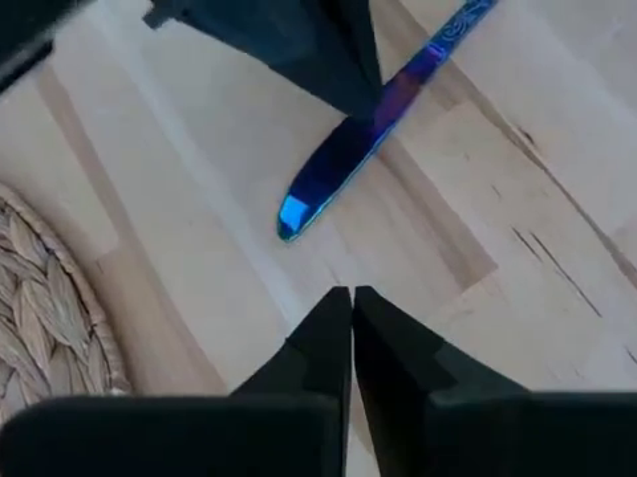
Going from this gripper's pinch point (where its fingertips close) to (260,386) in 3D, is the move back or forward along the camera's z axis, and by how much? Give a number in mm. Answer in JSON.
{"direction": "back", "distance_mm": 49}

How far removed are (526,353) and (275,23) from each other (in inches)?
6.03

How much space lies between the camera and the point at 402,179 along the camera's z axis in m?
0.192

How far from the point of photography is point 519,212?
18.5 cm

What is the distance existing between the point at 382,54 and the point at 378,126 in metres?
0.037

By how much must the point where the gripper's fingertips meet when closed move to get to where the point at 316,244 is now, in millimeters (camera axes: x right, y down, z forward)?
(-9, -16, 80)

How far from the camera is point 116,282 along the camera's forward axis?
0.192 meters

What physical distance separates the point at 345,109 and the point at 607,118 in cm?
12.0

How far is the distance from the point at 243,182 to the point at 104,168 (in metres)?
0.069

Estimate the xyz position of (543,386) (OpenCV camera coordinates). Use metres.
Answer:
(0.088, 0.058, 0.170)

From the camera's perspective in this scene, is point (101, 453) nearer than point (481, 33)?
Yes

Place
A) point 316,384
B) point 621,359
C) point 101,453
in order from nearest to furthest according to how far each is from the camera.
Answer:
point 101,453, point 316,384, point 621,359

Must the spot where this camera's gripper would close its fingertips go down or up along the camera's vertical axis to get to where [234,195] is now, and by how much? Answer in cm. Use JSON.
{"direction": "up", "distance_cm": 3.8}

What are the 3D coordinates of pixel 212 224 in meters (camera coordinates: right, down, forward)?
(-0.048, -0.006, 0.194)

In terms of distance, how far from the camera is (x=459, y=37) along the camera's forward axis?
0.203 meters

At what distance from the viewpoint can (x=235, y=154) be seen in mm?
200

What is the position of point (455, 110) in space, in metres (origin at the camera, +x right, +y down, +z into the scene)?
(0.062, -0.058, 0.197)

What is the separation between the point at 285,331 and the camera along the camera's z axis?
18.2 centimetres

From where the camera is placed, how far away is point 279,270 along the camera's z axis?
188mm

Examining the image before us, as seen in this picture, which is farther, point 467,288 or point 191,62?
point 191,62

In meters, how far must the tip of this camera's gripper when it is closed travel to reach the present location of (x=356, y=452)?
0.090

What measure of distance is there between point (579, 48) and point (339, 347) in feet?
0.657

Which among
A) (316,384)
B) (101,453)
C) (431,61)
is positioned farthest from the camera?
(431,61)

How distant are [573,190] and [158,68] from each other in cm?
20.1

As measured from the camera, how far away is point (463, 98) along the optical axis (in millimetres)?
197

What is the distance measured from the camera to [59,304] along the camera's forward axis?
0.181 m

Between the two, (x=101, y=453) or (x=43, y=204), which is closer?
(x=101, y=453)
